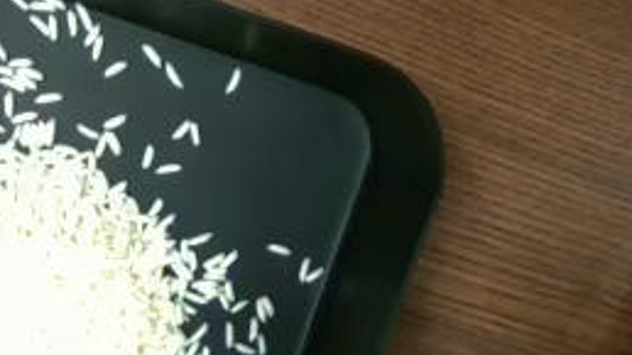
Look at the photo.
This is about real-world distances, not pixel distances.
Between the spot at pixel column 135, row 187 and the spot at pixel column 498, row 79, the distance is 10.2 centimeters.
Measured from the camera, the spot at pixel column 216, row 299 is 21.6 centimeters away.
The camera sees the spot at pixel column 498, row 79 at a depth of 21.8 centimeters.
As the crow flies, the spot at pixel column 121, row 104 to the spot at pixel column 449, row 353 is 11.5 centimeters.
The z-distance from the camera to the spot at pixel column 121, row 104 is 20.6 centimeters.
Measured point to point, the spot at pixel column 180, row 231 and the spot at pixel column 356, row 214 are 4.7 centimeters apart.
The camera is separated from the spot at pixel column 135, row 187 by 21.0 centimeters.
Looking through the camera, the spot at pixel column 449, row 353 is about 22.8 centimeters away.
